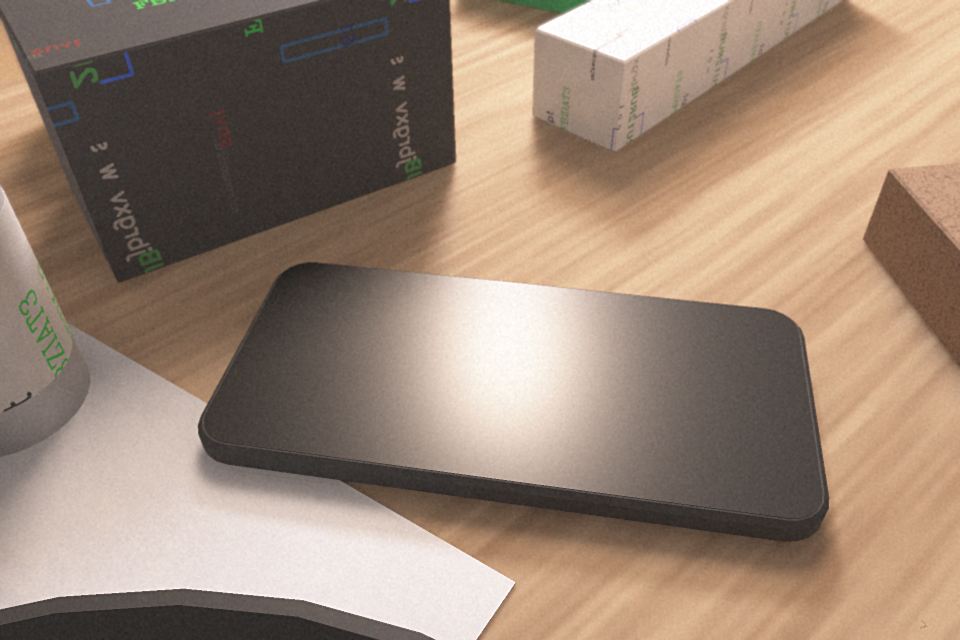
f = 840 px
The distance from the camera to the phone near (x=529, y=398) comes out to 22 cm.
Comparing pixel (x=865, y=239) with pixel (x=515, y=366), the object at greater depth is pixel (x=865, y=239).
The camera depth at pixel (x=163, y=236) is 27 cm.
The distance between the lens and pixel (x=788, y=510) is 20 cm.
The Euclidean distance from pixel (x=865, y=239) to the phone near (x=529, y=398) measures 14 cm.
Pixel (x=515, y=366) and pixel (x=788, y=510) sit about 8 cm from each other.
